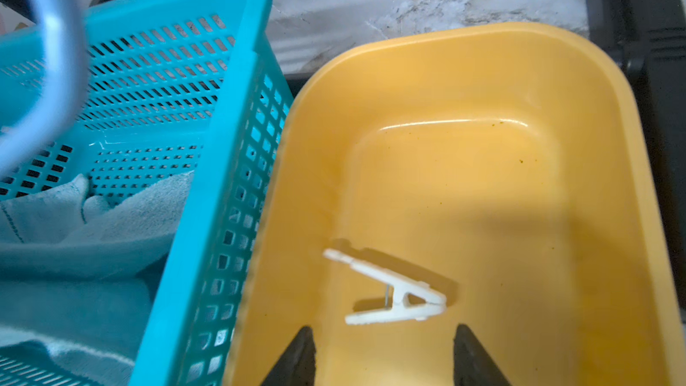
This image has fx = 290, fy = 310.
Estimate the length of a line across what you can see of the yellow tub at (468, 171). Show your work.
Physical size ≈ 16.1 cm
Edge pixels: (259, 229), (662, 229)
Size in the image = 662 - 259 = 403 px
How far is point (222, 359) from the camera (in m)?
0.124
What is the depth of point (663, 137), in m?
0.130
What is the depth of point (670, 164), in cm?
12.6
